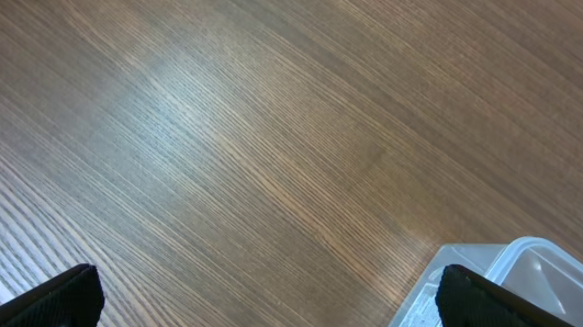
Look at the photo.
* **jaw tips to the container at (553, 284) forward along the tool axis:** 162 mm
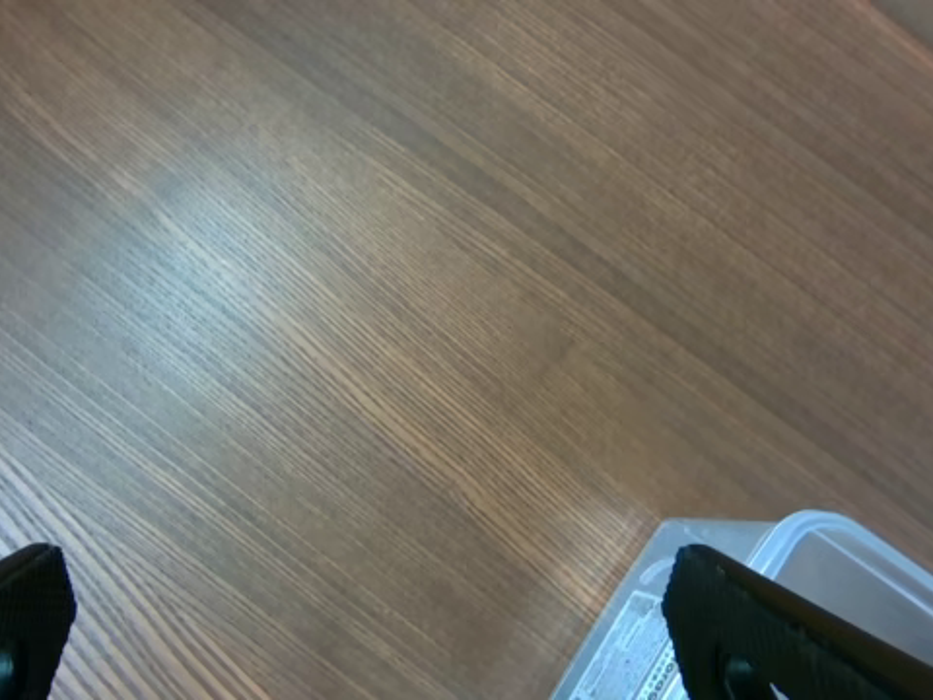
* **jaw tips to the container at (815, 533) forward along the tool axis:** 107 mm
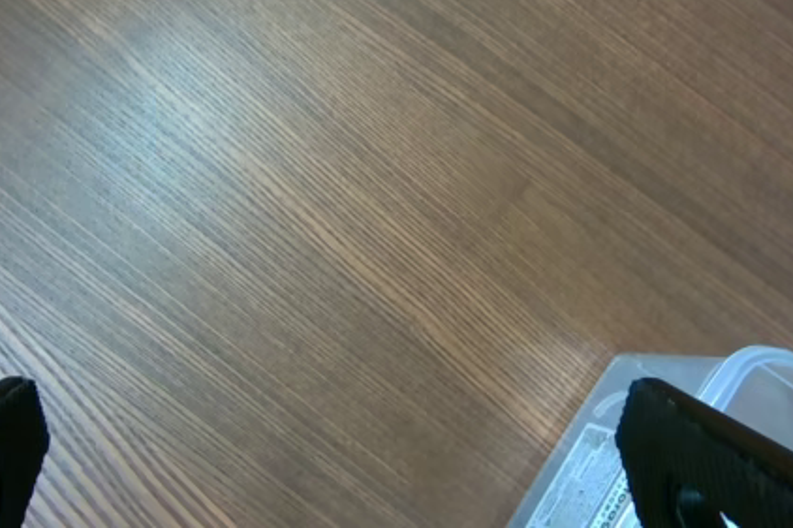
* **jaw tips to the container at (773, 395) forward along the tool axis:** 162 mm
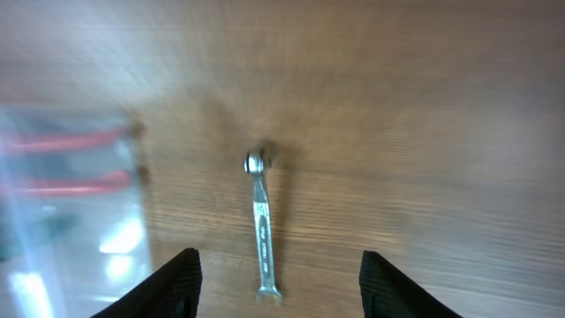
* **jaw tips to the wrench at (258, 162) forward along the tool axis:** 101 mm
